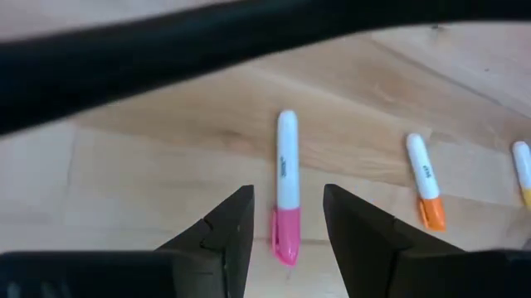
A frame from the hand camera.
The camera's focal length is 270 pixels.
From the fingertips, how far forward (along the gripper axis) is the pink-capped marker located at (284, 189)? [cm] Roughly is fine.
about 3 centimeters
